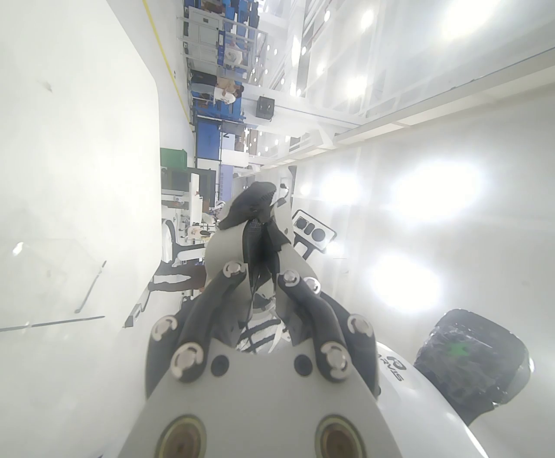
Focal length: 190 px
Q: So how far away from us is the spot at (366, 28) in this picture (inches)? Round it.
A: 158 inches.
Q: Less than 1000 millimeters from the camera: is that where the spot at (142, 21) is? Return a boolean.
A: False
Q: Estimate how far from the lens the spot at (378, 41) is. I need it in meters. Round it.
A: 3.83 meters.
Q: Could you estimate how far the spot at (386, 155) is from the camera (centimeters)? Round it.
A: 383 centimeters.
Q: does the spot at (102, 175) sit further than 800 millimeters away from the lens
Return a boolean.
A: False
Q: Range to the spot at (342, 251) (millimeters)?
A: 4628 millimeters.
